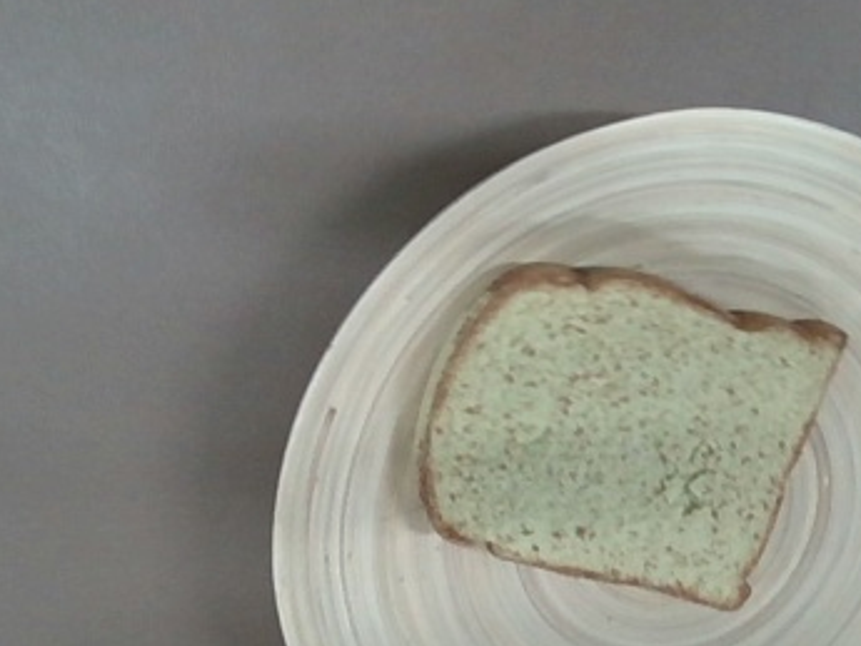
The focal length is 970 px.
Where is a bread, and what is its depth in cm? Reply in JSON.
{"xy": [620, 422], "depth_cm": 34.1}
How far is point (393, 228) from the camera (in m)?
0.341
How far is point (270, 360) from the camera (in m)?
0.342
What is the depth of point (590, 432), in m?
0.339
